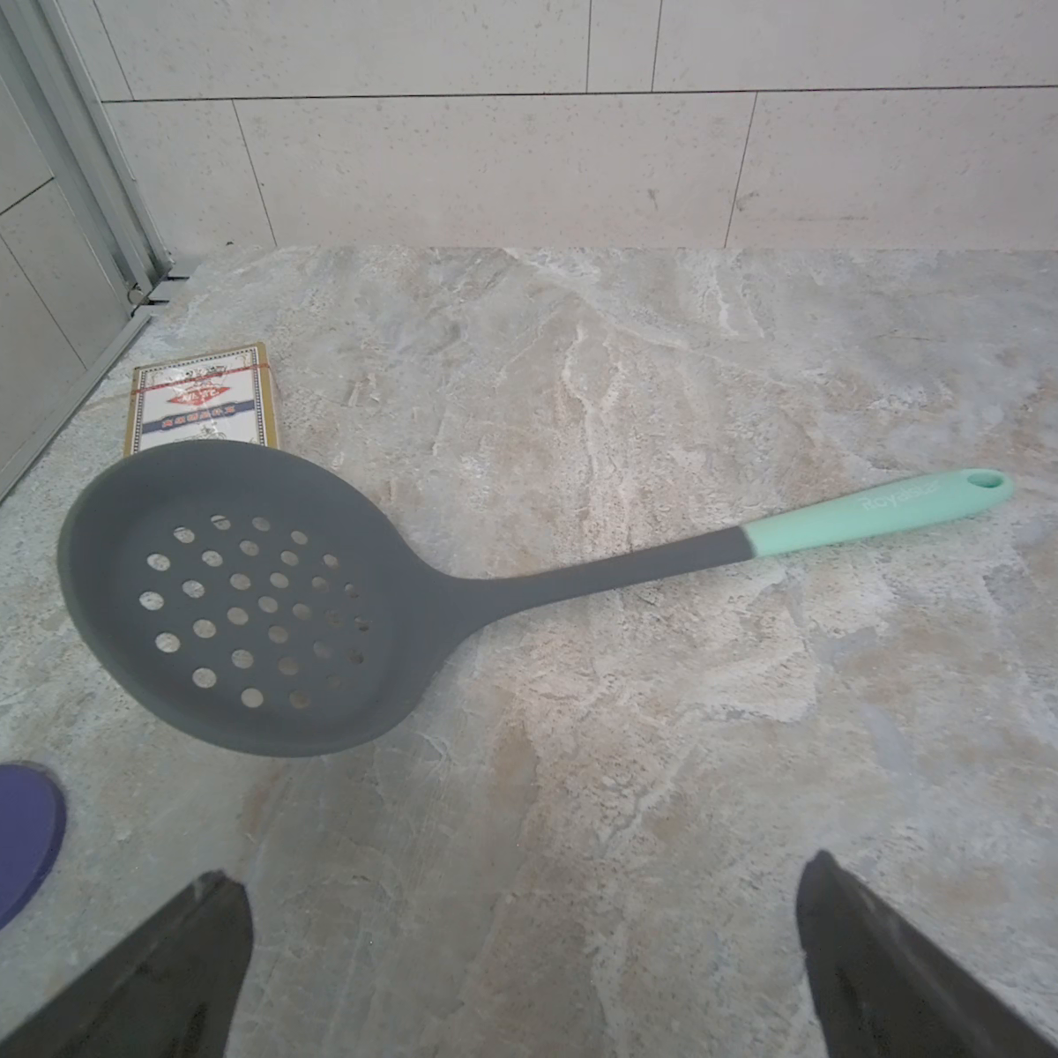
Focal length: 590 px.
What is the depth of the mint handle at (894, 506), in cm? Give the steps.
Real size: about 10.4 cm
Opposite edges: (746, 536), (1013, 483)
Size in pixels = sqrt((1013 - 746)^2 + (536 - 483)^2) = 272 px
Distance from the camera = focal length * real size / size in pixels = 590 * 10.4 / 272 = 22.6 cm
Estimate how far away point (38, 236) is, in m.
0.344
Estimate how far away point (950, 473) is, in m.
0.222
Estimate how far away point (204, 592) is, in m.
0.167
